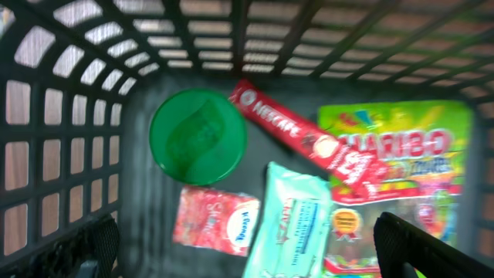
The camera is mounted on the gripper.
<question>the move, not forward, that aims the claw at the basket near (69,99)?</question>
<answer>12.1 cm left, then 2.2 cm up.</answer>
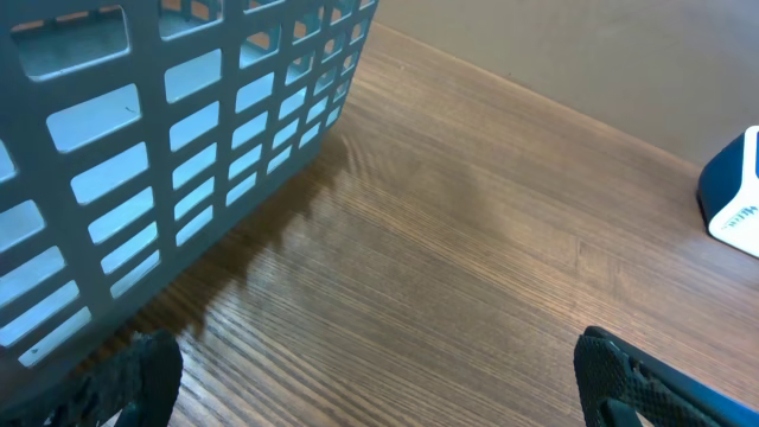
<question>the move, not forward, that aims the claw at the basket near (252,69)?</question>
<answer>5.4 cm left, then 5.6 cm up.</answer>
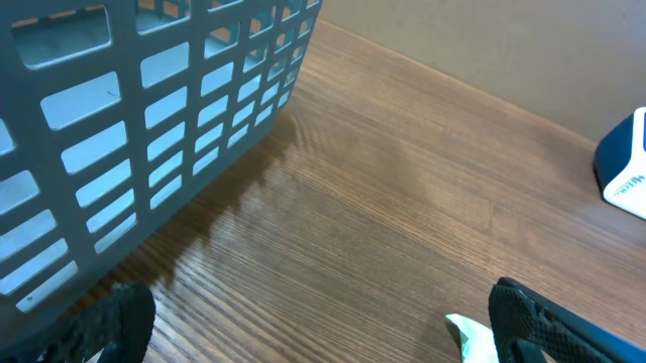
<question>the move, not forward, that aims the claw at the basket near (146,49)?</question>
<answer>6.6 cm left, then 6.3 cm up.</answer>
